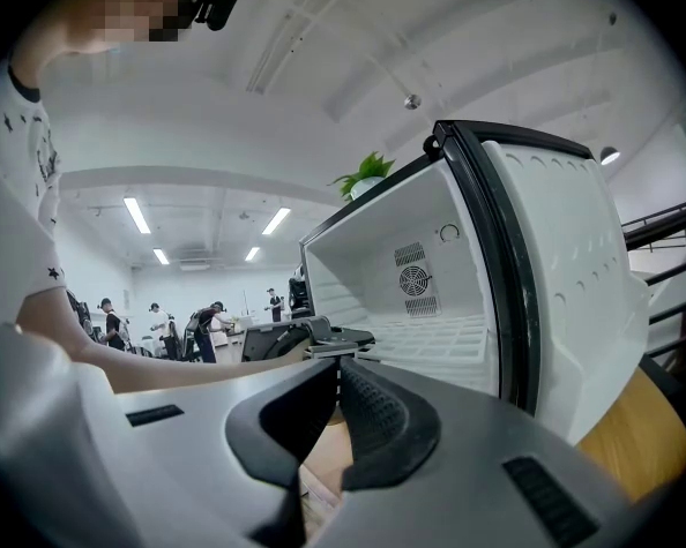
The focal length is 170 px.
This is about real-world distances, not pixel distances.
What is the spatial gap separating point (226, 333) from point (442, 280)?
334.3cm

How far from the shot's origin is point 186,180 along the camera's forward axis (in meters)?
0.969

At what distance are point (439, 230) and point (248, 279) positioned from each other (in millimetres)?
5160

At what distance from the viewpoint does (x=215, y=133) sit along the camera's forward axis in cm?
103.0

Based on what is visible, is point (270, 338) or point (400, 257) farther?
point (400, 257)

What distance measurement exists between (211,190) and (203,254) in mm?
2426

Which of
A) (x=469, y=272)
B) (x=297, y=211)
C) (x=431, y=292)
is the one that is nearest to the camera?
(x=469, y=272)

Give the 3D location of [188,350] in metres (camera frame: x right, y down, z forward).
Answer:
(-2.607, 1.310, 2.239)

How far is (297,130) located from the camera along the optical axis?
1.625 meters

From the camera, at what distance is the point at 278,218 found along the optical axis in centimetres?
327.5

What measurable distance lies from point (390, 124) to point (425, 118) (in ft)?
2.014

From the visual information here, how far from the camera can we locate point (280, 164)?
1.414 m

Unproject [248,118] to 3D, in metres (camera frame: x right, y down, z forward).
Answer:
(-0.931, -1.550, 1.246)

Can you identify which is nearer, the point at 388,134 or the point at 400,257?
the point at 400,257

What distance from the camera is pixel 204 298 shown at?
391.1 centimetres

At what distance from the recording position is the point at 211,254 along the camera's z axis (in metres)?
4.191

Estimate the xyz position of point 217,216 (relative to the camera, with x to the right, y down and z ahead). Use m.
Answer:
(-2.613, -1.201, 3.065)

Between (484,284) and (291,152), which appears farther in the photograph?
(291,152)

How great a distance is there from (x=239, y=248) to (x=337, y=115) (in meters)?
4.048

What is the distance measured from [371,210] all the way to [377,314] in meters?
0.338

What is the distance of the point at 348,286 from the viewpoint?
52.1 cm

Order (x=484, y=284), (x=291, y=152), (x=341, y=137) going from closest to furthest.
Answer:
(x=484, y=284), (x=291, y=152), (x=341, y=137)

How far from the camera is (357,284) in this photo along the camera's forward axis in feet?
1.793
